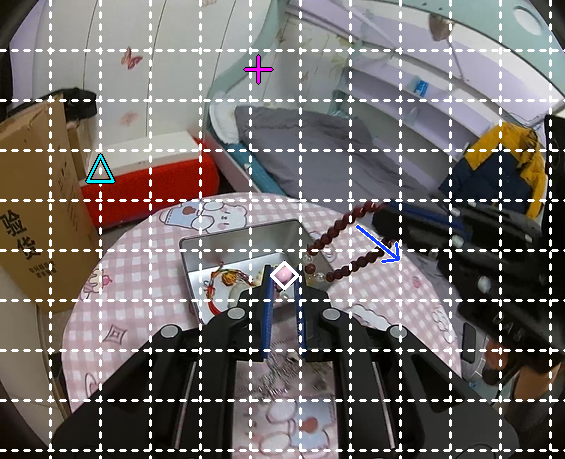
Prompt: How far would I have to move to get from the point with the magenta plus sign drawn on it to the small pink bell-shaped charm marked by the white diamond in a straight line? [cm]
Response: approximately 146.3 cm

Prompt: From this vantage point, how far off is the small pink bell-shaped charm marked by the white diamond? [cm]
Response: approximately 11.8 cm

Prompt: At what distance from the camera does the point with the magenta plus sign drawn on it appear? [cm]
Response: approximately 117.7 cm

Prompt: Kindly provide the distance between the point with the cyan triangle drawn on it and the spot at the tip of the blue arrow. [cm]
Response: approximately 120.0 cm

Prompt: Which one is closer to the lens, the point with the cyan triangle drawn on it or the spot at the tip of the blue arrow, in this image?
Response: the spot at the tip of the blue arrow

